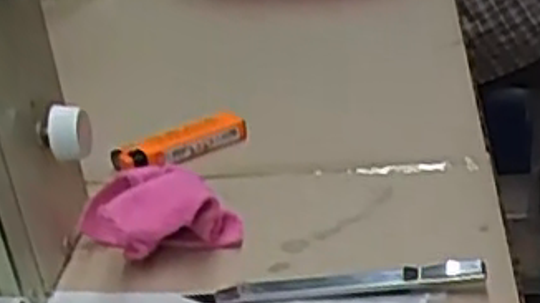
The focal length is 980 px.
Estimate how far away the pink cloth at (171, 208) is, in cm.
48.5
